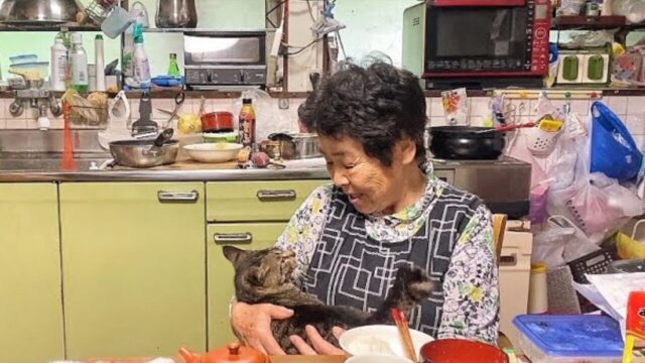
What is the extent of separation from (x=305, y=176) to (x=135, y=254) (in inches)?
28.1

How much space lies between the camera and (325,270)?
1.54 meters

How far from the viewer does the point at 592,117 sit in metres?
3.12

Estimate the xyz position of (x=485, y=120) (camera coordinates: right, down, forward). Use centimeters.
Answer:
(78, -29, 323)

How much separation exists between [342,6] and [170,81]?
38.1 inches

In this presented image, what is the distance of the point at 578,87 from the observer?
327 cm

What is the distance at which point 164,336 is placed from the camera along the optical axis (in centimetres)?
264

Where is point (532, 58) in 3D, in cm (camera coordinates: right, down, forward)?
(95, -55, 306)

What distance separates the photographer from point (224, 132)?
3.01 m

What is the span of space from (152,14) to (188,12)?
240mm

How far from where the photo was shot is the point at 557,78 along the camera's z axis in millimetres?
3262

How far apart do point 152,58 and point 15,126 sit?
0.72 metres

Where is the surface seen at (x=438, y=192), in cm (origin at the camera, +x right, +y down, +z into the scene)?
(26, 2, 153)

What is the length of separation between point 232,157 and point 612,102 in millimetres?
1871

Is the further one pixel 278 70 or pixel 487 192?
pixel 278 70

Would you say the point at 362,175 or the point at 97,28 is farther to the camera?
the point at 97,28

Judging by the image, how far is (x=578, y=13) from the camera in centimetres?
329

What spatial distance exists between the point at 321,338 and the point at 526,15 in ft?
7.18

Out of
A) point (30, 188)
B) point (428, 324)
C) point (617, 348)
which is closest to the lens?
point (617, 348)

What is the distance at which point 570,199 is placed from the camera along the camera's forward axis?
2.99 metres

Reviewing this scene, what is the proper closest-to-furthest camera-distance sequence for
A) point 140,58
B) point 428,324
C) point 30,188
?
point 428,324 < point 30,188 < point 140,58

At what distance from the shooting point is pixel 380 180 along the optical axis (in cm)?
145

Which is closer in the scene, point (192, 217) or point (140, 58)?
point (192, 217)
